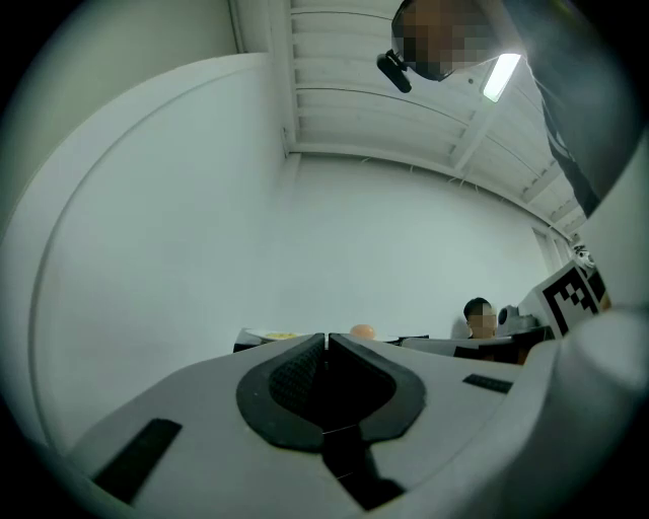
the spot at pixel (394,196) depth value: 133 centimetres
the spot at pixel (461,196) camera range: 142 centimetres
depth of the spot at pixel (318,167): 145 centimetres
